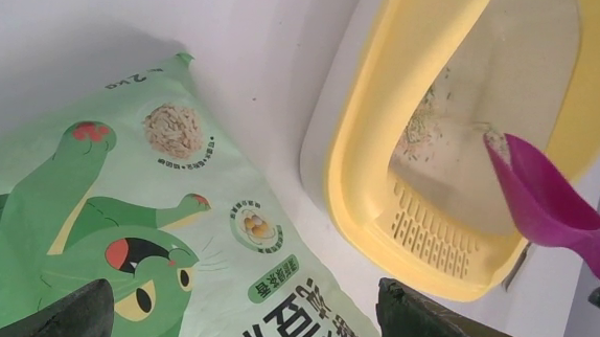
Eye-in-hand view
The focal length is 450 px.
Input: fingertips—the bag near (115, 194) distance?
Options: 87 mm | 127 mm
Output: 127 mm
Input: How far is the fingertip position from the magenta plastic scoop near (555, 218)?
Options: 313 mm | 505 mm
Output: 313 mm
